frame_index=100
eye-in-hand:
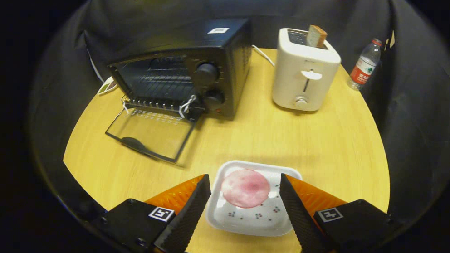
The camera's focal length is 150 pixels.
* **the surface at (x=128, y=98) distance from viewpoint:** 346 mm
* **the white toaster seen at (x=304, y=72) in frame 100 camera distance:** 223 mm
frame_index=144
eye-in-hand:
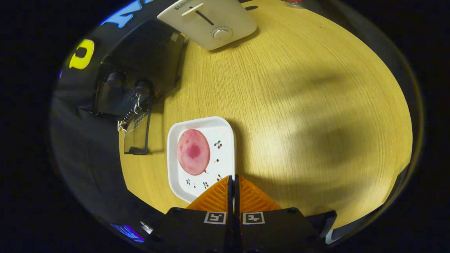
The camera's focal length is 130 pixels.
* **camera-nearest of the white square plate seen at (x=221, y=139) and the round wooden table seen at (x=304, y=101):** The round wooden table
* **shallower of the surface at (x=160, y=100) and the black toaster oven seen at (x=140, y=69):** The black toaster oven seen at (x=140, y=69)
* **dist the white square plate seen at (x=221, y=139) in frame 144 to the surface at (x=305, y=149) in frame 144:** 106 mm
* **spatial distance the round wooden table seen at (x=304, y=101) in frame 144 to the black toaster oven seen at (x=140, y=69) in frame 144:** 305 mm
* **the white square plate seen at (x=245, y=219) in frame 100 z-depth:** 187 mm
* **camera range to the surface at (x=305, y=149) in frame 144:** 114 mm
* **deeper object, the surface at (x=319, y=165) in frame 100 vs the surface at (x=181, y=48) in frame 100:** The surface at (x=319, y=165) in frame 100
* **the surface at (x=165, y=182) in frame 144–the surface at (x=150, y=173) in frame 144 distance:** 82 mm
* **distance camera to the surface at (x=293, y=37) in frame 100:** 246 mm
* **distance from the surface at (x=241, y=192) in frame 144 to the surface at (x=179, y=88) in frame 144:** 271 mm
